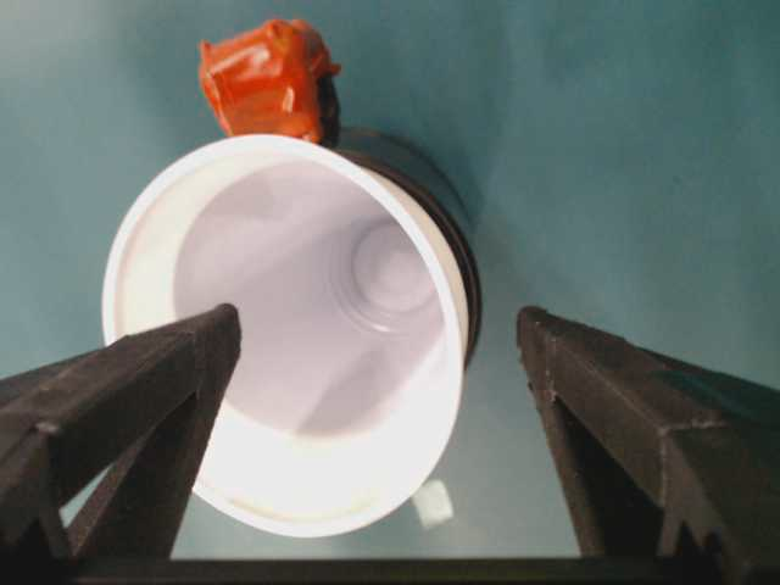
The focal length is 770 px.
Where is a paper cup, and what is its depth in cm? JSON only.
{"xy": [306, 330], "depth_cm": 21.2}
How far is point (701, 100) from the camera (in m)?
0.21
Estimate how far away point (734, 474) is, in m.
0.06
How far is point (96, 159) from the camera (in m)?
0.23
